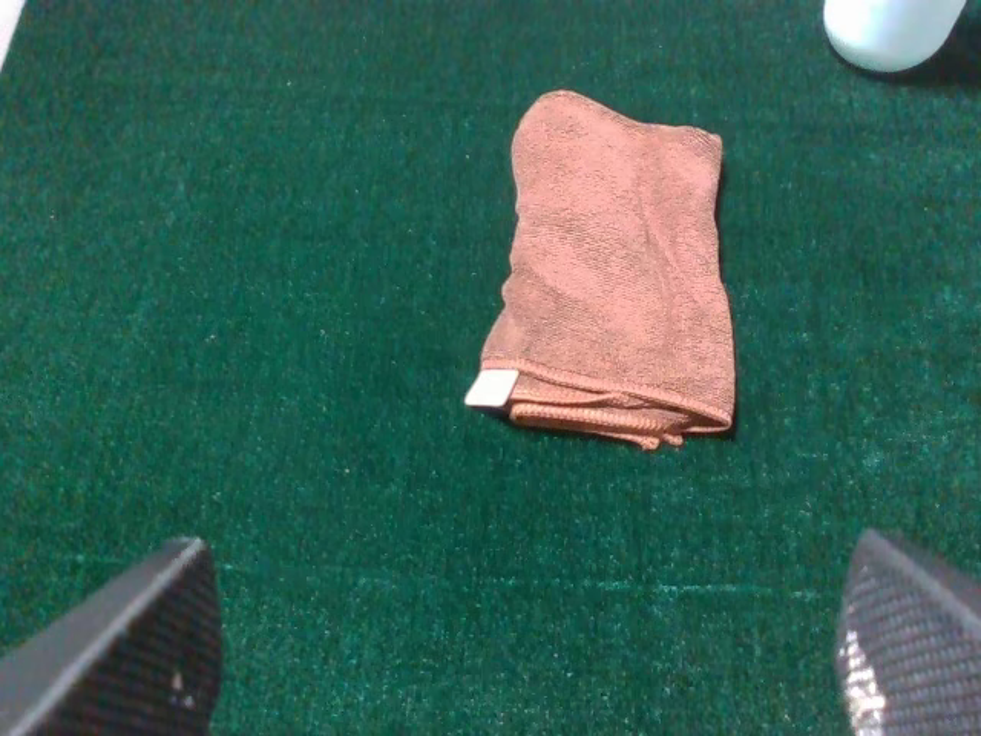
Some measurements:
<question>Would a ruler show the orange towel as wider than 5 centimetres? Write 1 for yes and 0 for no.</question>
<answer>1</answer>
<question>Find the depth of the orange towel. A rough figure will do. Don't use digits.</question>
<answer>forty-three centimetres</answer>
